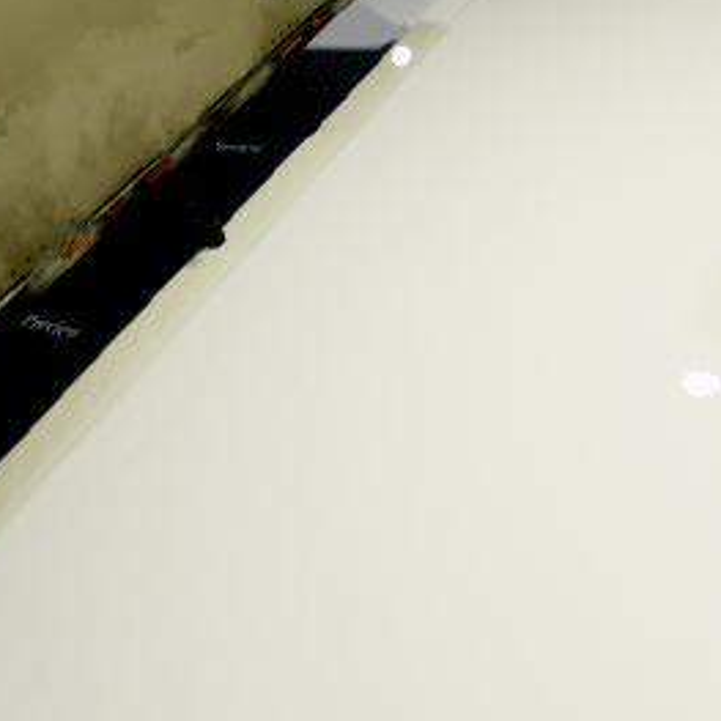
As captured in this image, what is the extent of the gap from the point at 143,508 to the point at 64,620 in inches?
27.6

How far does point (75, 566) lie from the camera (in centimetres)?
449

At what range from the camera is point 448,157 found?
259 inches

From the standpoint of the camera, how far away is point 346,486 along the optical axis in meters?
4.49

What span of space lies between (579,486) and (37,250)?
308 centimetres

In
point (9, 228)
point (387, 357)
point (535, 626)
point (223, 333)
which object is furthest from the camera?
point (223, 333)

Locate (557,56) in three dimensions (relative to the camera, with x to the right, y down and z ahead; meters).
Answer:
(1.63, -2.55, 7.33)

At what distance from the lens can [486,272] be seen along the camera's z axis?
5.48m

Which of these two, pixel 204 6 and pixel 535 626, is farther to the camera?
pixel 204 6

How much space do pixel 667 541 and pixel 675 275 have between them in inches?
71.4

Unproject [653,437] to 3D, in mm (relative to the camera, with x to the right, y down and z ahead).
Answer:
(1400, 360, 4315)

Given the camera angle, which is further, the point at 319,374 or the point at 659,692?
the point at 319,374

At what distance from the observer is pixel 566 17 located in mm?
7850

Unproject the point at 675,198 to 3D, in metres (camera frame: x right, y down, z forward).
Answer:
(1.97, -1.03, 5.60)

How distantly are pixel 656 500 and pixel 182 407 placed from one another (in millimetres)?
2686

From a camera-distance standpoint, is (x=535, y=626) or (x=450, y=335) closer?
(x=535, y=626)

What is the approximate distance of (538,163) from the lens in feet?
20.5

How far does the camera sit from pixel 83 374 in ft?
18.4

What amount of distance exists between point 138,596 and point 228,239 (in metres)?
2.91

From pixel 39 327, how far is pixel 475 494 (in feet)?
12.9

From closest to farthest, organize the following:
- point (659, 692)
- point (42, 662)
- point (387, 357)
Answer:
point (659, 692), point (42, 662), point (387, 357)

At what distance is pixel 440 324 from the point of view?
5215 mm

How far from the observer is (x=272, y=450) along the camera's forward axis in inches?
188
